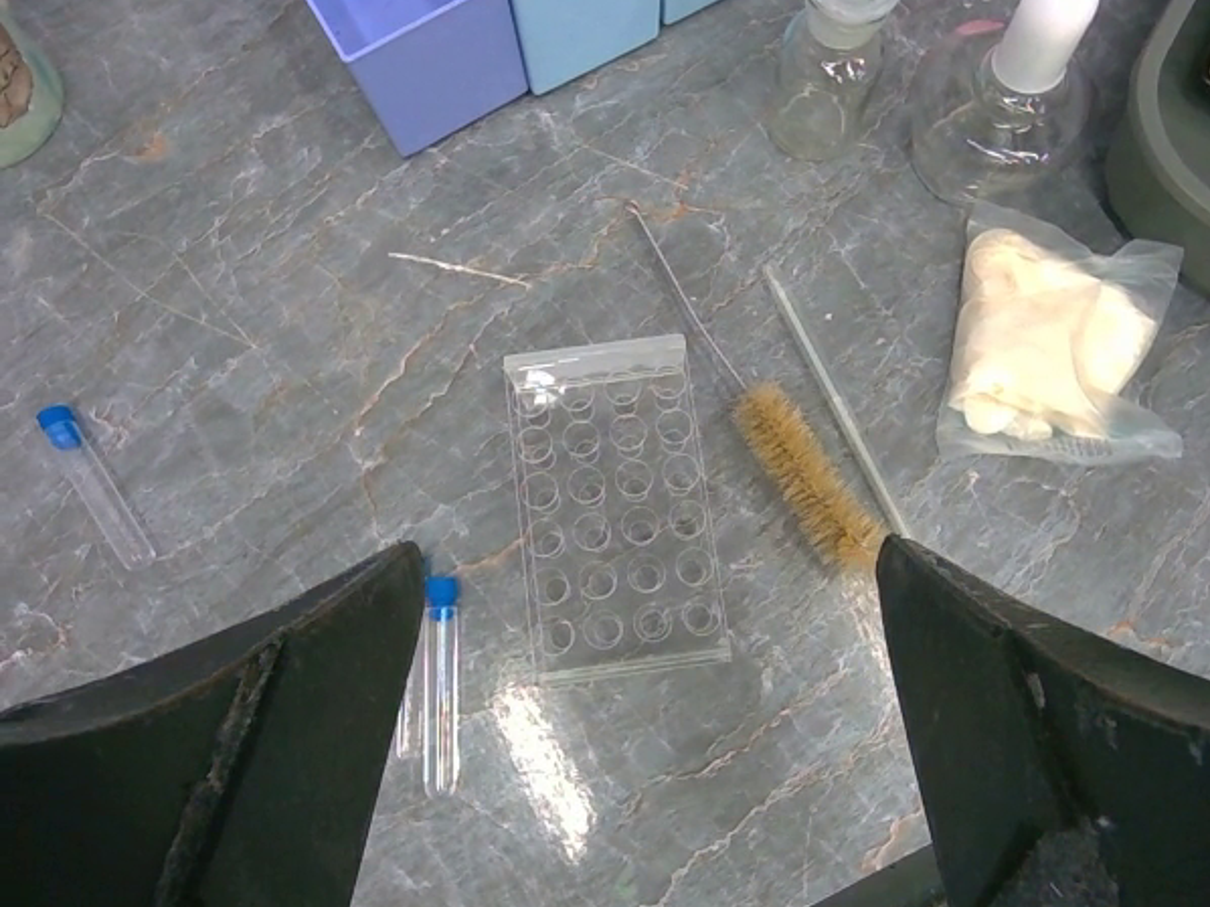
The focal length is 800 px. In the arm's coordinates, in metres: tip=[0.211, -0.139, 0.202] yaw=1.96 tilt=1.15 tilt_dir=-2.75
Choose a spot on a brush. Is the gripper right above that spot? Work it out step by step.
Brush: at (838, 529)
Where the gripper would land: (655, 627)
Error right in the picture: about 0.075 m
Error up in the picture: about 0.038 m
Picture right, in the arm's axes = (cos(yaw), sin(yaw)) = (cos(1.96), sin(1.96)) = (-0.379, 0.925)
Picture up, in the arm's axes = (-sin(yaw), cos(yaw)) = (-0.925, -0.379)
Move = error right * picture right + error up * picture up = 0.075 * (-0.379, 0.925) + 0.038 * (-0.925, -0.379) = (-0.064, 0.055) m
Target = tip + move = (0.211, -0.139) + (-0.064, 0.055) = (0.147, -0.084) m
Length of the move = sqrt((-0.064)^2 + 0.055^2) = 0.084 m
Lined up (within 0.02 m)? 0.084 >= 0.02, so no
